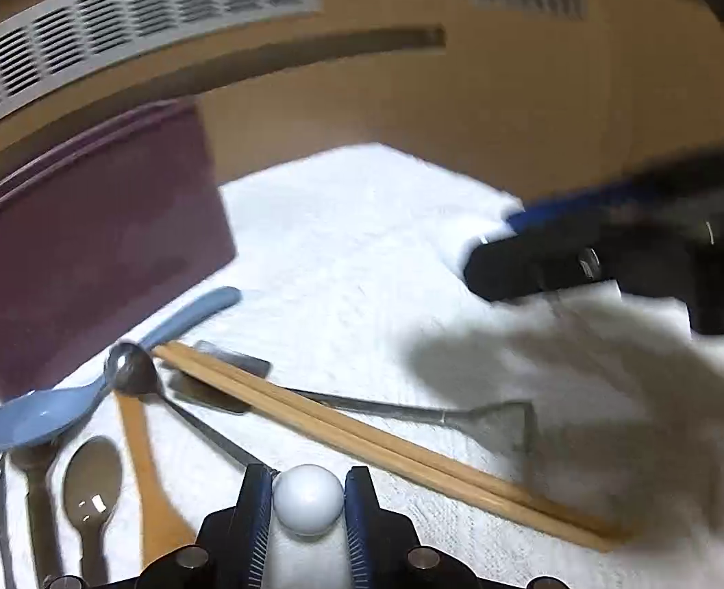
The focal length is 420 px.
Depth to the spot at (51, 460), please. ~13.9 centimeters
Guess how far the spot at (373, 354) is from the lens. ~17.8 centimeters
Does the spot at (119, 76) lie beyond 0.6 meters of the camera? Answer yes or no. no
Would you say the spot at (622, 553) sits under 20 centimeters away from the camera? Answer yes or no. yes
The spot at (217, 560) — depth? ~6.9 centimeters
